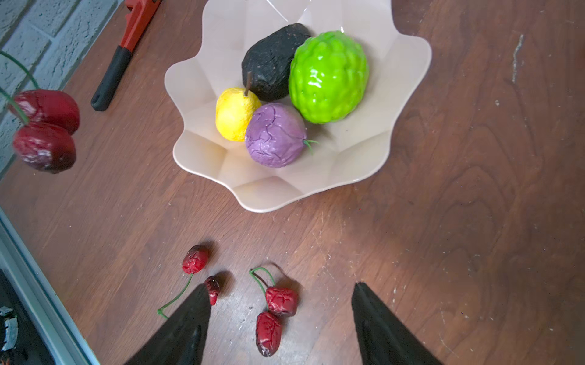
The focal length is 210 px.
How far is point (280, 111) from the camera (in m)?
0.184
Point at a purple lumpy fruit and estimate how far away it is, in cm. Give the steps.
Position in the image: (277, 131)
Edge pixels: (262, 164), (290, 107)
Apparent size = √((290 - 262)² + (164 - 107)²) = 64 px
True size ≈ 5.6 cm
Depth = focal length · true size / apparent size = 210 · 5.6 / 64 = 18.4 cm
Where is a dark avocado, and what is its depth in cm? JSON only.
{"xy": [269, 57], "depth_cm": 20.9}
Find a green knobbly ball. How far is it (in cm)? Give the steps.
Position in the image: (330, 69)
Edge pixels: (288, 85), (369, 68)
Apparent size = √((369 - 288)² + (85 - 68)²) = 83 px
True size ≈ 7.1 cm
Depth = focal length · true size / apparent size = 210 · 7.1 / 83 = 18.0 cm
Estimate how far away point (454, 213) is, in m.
0.193
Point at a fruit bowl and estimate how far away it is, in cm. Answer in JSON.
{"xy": [350, 154], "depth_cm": 18.7}
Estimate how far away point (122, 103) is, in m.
0.345
